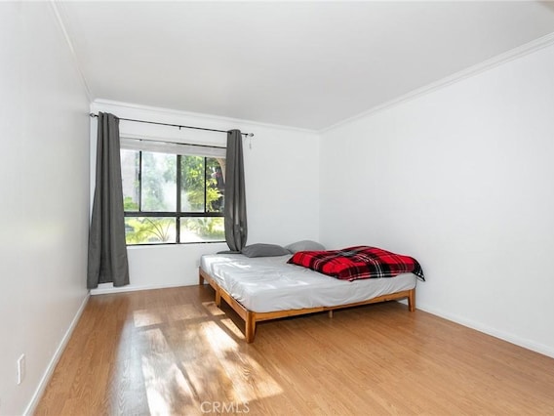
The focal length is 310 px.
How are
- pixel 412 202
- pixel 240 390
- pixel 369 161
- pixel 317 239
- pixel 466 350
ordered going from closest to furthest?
pixel 240 390 < pixel 466 350 < pixel 412 202 < pixel 369 161 < pixel 317 239

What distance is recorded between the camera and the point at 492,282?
2797mm

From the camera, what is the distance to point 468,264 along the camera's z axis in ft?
9.84

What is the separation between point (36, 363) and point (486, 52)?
3995 mm

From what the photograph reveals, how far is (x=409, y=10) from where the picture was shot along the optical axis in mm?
2128

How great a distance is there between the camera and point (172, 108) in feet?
14.1

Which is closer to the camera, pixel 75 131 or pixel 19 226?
pixel 19 226

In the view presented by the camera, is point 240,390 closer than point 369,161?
Yes

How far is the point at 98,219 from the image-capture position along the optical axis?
3.82m

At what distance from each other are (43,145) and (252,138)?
326 centimetres

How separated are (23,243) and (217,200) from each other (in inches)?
127

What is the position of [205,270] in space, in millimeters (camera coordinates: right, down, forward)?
(-943, 817, 4088)

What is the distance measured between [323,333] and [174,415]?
1498mm

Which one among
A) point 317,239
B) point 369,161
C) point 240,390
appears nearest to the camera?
point 240,390

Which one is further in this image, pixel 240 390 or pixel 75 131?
pixel 75 131

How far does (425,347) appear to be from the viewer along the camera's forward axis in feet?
8.37

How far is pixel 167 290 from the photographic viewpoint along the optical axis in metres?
4.21

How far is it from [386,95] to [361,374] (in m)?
3.02

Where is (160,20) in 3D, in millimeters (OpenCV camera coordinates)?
(-855, -1380, 2280)

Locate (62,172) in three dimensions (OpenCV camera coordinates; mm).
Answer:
(-1688, -281, 2456)

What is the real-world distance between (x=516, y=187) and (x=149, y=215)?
13.8 feet

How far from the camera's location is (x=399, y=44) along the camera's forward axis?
2.56 metres

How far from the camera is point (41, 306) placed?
6.18ft
